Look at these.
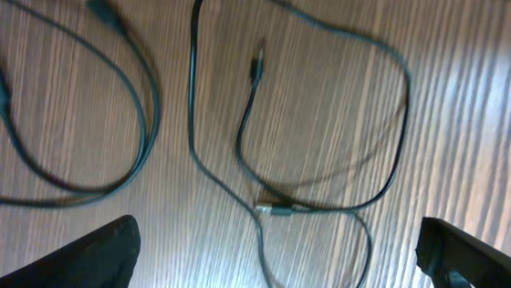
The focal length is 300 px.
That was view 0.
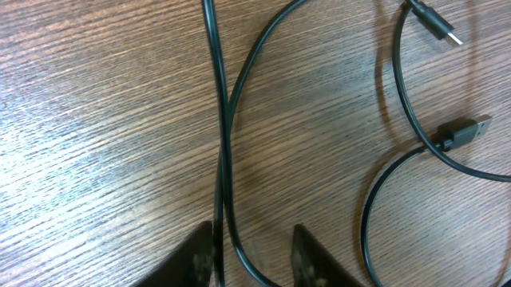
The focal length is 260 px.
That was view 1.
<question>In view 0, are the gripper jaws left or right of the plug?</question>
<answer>right</answer>
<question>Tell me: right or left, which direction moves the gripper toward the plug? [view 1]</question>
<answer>right</answer>
